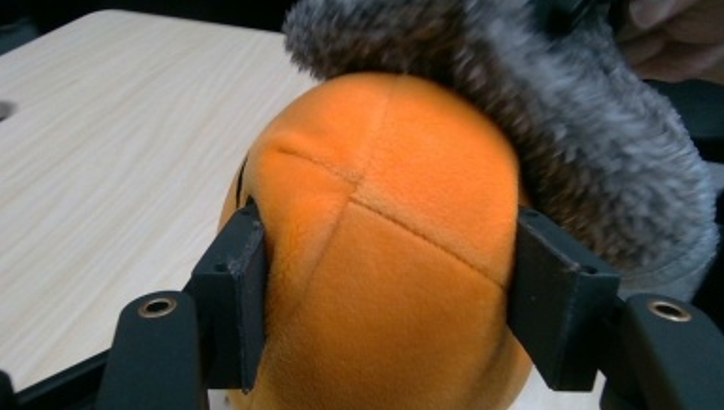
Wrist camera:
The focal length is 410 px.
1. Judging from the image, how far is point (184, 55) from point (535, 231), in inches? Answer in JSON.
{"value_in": 18.3}
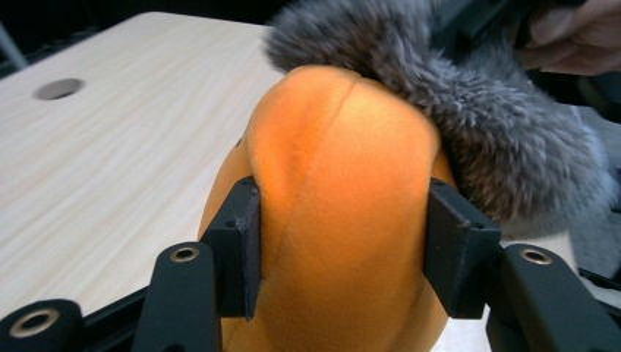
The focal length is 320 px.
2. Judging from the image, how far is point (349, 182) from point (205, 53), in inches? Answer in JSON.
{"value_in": 16.3}
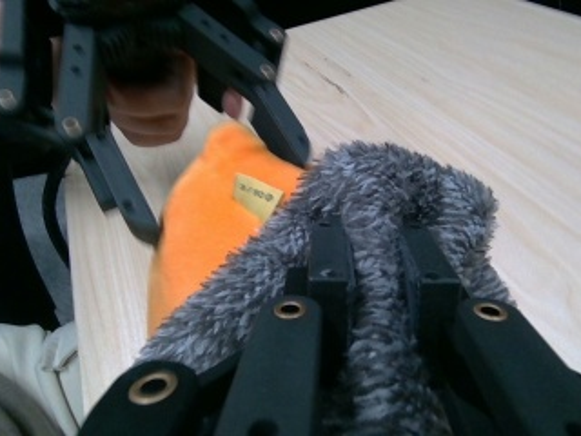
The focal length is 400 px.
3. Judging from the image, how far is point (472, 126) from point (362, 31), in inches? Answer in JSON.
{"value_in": 9.9}
